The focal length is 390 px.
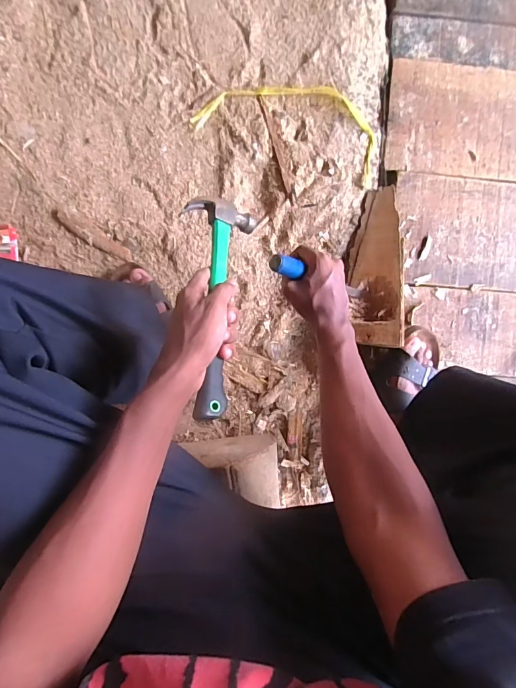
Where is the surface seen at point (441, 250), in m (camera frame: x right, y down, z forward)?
(0.317, -0.161, 0.678)

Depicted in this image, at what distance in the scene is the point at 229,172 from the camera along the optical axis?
0.669 m

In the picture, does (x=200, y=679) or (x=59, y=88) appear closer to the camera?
(x=200, y=679)

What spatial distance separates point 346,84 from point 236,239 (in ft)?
1.028

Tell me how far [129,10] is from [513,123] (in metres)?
0.675

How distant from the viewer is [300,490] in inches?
26.73

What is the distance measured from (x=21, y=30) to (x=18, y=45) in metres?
0.024

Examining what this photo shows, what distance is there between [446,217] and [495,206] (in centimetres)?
8.9

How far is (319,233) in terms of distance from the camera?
0.672 m

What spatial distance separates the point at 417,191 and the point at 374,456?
0.502 metres

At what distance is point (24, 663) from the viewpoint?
0.852 feet

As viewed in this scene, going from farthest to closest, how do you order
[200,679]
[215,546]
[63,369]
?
[63,369] > [215,546] > [200,679]

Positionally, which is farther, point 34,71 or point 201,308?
point 34,71

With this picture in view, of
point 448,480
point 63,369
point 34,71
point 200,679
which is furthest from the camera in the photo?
point 34,71

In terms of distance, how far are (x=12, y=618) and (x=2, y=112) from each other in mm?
726

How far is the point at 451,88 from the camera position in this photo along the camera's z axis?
0.666 m

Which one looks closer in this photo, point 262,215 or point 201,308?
point 201,308

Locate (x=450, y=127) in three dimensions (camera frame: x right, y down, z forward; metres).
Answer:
(0.329, -0.370, 0.671)

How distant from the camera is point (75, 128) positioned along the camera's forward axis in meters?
0.663

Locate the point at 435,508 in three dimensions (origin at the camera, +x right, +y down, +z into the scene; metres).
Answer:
(0.146, 0.136, 0.324)

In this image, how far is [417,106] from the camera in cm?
66.6

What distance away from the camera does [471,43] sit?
666mm

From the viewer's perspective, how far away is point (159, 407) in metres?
0.340
